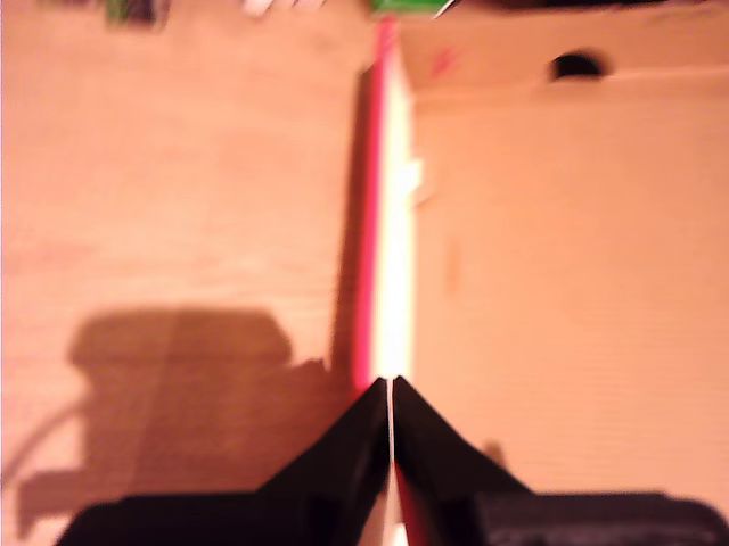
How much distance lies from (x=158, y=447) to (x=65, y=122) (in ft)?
0.58

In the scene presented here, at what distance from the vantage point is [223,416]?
0.24 metres

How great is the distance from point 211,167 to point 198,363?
0.368 feet

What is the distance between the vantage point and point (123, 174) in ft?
0.89

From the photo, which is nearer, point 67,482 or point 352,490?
point 352,490

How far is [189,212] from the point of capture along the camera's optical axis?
27.2cm

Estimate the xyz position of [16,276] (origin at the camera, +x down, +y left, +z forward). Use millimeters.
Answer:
(-3, 163, 233)

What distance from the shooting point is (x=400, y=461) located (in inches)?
4.35

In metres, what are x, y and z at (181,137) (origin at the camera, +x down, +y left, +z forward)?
(-0.082, 0.110, 0.290)

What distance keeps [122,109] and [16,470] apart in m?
0.19

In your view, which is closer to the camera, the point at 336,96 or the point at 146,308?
the point at 146,308

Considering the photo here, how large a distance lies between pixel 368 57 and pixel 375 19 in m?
0.04

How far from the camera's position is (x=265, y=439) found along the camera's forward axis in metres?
0.24

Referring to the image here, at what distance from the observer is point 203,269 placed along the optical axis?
0.26m

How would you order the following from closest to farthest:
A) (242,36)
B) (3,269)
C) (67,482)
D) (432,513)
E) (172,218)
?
(432,513)
(67,482)
(3,269)
(172,218)
(242,36)

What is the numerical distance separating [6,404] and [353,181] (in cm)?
20.5

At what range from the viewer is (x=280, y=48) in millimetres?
341

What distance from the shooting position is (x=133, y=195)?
0.875 ft

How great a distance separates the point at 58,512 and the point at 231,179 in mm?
177

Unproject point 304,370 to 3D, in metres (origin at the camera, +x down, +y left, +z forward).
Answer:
(0.043, 0.036, 0.256)

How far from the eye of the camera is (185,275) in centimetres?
25.7

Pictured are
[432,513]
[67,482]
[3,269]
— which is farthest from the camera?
[3,269]
